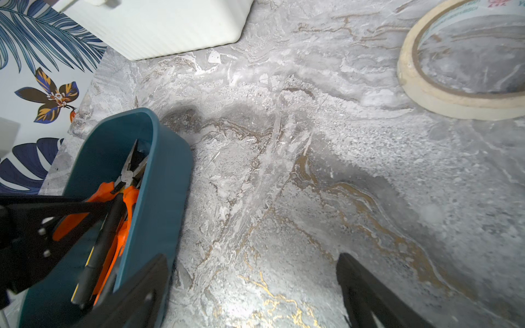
Input: what sideways move puts the gripper in line with the tape roll located at (451, 103)?
Output: 13.4 cm right
Input: Would the hand remain short of the tape roll located at (451, 103) following a 3.5 cm forward move along its axis?
Output: Yes
Input: Looking at the wrist feed, should the fingers be moved up or down to point at the tape roll located at (451, 103)?
Output: Up
